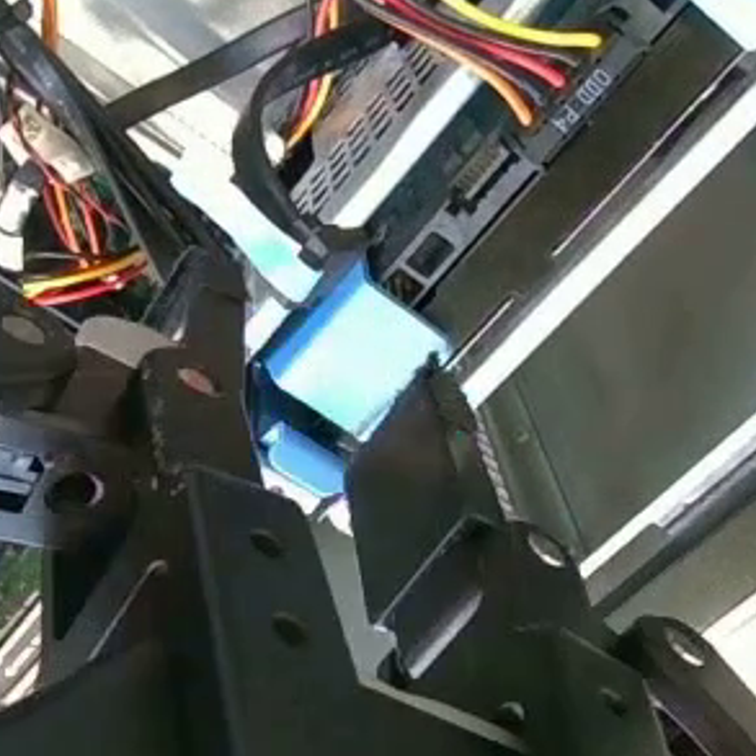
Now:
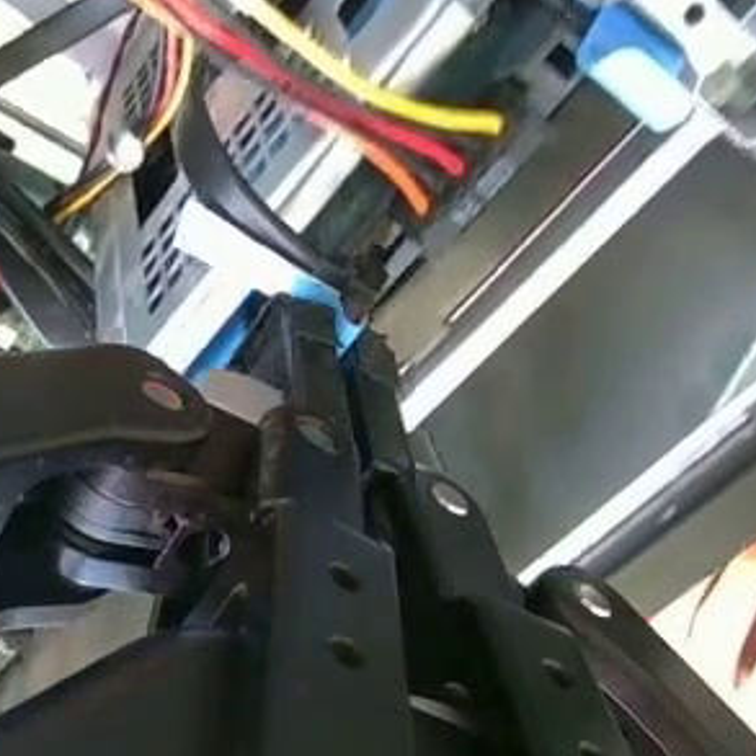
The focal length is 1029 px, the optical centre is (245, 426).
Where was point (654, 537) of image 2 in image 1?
[754, 494]
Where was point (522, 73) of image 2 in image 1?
[623, 4]
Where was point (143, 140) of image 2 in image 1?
[286, 139]
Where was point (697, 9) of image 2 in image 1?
out of view
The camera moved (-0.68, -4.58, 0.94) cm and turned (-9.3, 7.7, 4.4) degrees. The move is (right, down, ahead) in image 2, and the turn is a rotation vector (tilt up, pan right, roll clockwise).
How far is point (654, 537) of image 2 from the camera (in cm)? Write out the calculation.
Same point in image 1: (754, 494)
Lens distortion: small
With the camera's turn undone = (754, 494) rotated by (9.3, -7.7, -4.4) degrees = (591, 295)
Disparity in y = 295 − 537 = -242 px
Pixels from centre = 295 − 426 = -131 px
Depth = (focal length × move down − pixels from centre × move ahead) ÷ disparity = (1029 × (-4.58) − (-131) × 0.94) ÷ (-242) = (-4712.82 − (-123.14)) ÷ (-242) = -4589.68 ÷ (-242) = 19.0 cm
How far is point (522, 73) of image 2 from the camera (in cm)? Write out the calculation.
Same point in image 1: (623, 4)
Lens distortion: small
With the camera's turn undone = (623, 4) rotated by (9.3, -7.7, -4.4) degrees = (457, -210)
Disparity in y = -210 − 73 = -283 px
Pixels from centre = -210 − 426 = -636 px
Depth = (focal length × move down − pixels from centre × move ahead) ÷ disparity = (1029 × (-4.58) − (-636) × 0.94) ÷ (-283) = (-4712.82 − (-597.84)) ÷ (-283) = -4114.98 ÷ (-283) = 14.5 cm
